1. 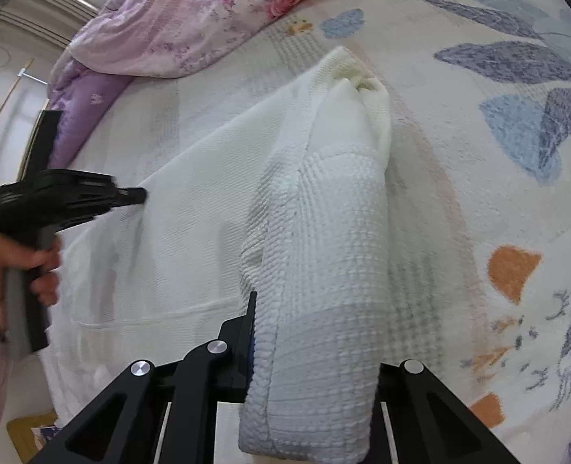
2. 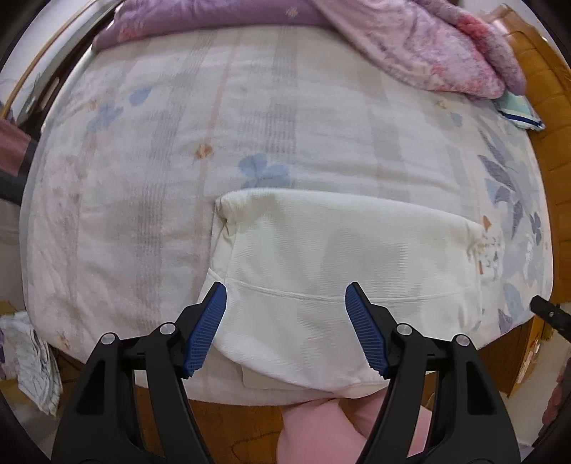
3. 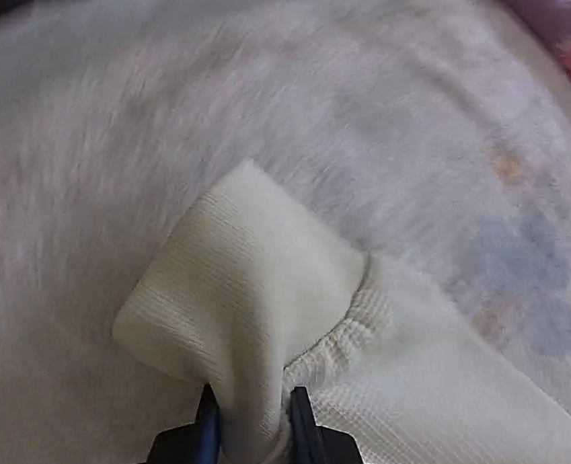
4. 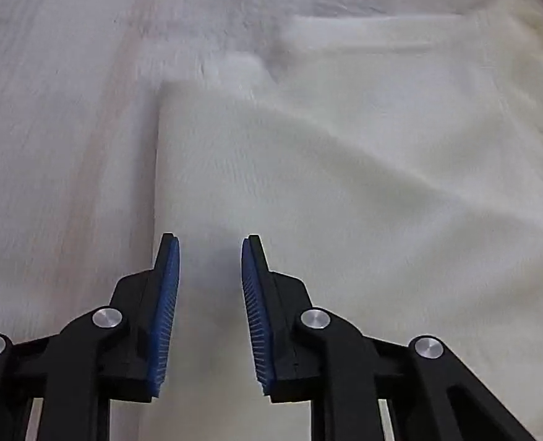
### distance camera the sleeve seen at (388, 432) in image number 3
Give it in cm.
13.1 centimeters

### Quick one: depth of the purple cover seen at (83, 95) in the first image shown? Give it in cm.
41.3 centimeters

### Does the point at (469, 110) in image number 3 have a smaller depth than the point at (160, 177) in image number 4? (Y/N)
N

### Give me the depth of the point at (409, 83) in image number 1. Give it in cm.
18.6 centimeters

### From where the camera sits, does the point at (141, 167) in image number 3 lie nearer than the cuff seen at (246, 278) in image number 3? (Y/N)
N

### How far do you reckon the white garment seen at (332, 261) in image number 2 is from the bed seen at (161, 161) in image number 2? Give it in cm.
36.1 centimeters

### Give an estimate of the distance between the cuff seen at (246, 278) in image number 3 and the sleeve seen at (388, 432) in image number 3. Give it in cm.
7.5 centimeters

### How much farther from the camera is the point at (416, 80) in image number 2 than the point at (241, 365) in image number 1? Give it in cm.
34.3 centimeters

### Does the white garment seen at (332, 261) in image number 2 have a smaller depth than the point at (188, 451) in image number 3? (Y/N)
N

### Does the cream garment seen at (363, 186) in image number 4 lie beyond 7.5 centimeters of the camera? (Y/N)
Y

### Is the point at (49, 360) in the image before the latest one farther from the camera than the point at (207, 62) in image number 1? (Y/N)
N

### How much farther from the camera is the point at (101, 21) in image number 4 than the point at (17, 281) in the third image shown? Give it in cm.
4.0 centimeters

